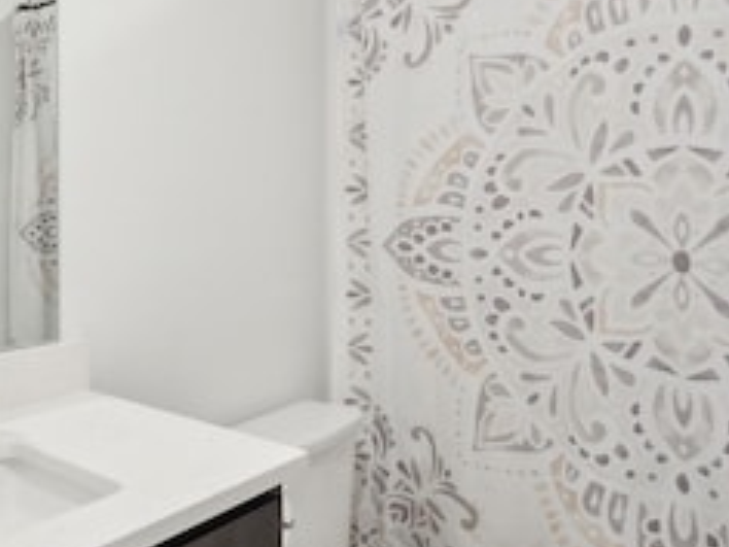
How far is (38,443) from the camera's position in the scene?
1.14 meters

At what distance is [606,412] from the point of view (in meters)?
1.70

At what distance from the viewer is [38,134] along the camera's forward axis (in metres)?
1.36

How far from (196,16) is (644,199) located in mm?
1040

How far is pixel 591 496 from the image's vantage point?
5.69ft

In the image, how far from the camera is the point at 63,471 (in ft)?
3.55

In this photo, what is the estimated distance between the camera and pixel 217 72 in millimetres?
1745

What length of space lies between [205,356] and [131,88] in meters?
0.64

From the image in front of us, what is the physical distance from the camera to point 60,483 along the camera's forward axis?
43.1 inches

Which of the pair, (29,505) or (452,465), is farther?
(452,465)

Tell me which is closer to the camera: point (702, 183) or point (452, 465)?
point (702, 183)

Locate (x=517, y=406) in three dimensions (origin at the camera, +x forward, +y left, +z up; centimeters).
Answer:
(179, -31, -29)

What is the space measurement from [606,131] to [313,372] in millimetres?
981

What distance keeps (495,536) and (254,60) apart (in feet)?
4.16

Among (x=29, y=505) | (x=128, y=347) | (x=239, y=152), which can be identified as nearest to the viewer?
(x=29, y=505)

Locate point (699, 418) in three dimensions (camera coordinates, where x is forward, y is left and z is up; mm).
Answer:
(1622, -619, -269)

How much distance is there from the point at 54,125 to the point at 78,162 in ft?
0.29

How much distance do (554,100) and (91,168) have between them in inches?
39.4

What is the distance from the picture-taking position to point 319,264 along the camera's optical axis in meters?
2.13

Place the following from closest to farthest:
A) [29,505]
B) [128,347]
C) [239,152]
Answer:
[29,505] < [128,347] < [239,152]

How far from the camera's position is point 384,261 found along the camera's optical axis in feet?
6.42

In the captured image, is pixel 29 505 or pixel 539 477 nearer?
pixel 29 505

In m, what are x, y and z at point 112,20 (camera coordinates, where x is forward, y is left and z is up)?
(1.46, 0.53, 0.53)
